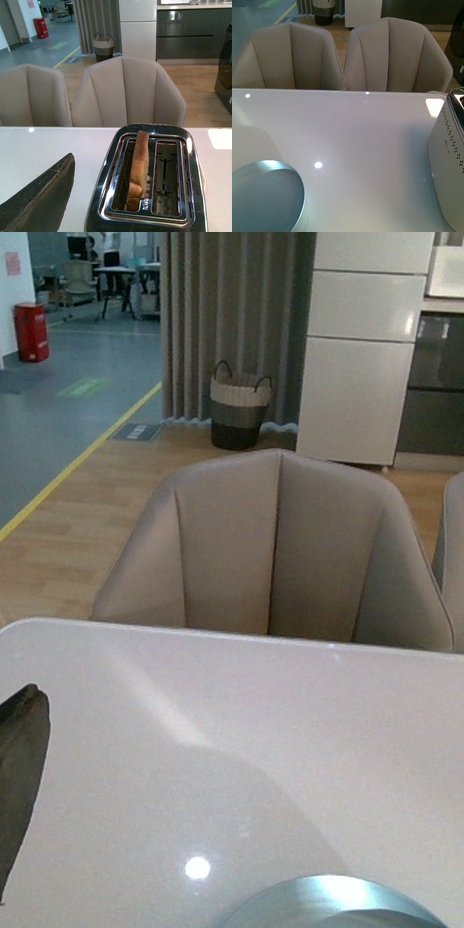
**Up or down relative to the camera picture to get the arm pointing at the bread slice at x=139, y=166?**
down

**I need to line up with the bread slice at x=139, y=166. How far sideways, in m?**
0.007 meters to the left

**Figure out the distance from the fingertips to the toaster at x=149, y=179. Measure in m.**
0.183 meters

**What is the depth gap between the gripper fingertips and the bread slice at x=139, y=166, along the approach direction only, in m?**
0.117 meters

